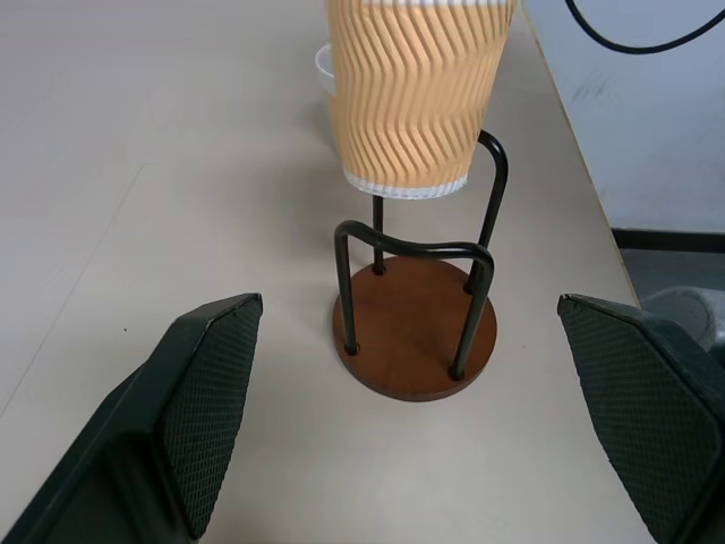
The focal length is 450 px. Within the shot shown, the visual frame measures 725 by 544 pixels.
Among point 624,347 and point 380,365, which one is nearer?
point 624,347

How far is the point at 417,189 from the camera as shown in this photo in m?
0.189

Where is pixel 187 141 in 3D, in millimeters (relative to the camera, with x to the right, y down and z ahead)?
(-162, -123, 411)

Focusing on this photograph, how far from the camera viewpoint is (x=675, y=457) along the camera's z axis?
0.065 m

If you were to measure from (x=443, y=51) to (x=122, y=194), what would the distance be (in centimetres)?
31.9

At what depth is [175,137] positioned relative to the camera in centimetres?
41.4

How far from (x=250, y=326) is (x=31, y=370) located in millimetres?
263

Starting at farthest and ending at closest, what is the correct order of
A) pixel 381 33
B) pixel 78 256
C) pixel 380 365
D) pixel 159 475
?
pixel 78 256, pixel 380 365, pixel 381 33, pixel 159 475

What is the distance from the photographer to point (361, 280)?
302 millimetres

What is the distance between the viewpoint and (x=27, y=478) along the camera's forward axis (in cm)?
24.2

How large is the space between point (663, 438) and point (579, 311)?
3.3cm

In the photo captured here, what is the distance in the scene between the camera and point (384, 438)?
0.815 feet

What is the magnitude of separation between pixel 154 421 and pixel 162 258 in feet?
0.972

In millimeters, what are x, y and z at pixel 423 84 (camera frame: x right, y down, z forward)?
(21, -66, 155)

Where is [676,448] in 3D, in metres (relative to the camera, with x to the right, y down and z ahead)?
(0.046, 0.025, 0.065)

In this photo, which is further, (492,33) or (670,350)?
(492,33)

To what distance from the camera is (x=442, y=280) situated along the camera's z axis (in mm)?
299

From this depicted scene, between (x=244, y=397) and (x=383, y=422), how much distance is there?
0.574ft

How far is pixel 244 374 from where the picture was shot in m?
0.093

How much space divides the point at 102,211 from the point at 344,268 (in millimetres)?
257

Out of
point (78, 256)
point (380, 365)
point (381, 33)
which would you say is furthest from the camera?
point (78, 256)

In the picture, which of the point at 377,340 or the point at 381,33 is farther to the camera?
the point at 377,340

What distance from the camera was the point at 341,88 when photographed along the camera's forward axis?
175mm
